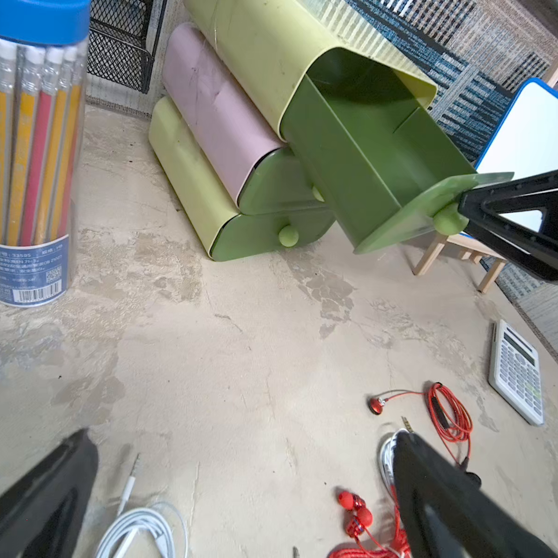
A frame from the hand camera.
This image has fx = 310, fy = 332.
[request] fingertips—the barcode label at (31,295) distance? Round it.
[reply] I estimate 22 centimetres.
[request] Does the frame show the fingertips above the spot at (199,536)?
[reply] Yes.
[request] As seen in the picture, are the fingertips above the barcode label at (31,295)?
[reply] No.
